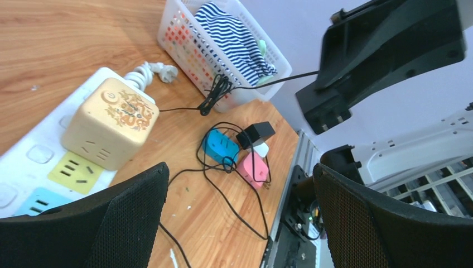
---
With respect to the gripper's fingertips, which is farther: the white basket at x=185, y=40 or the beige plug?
the white basket
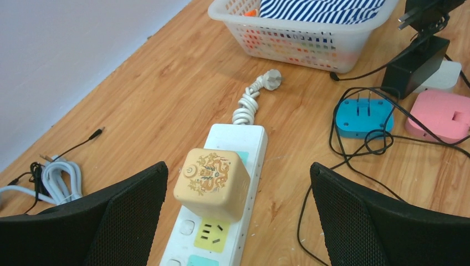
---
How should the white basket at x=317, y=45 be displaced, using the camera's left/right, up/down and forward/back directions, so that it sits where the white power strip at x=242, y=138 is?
left: 0.103 meters, down: 0.127 meters and back: 0.014 meters
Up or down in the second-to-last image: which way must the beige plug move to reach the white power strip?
down
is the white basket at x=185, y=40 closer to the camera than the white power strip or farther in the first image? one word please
farther
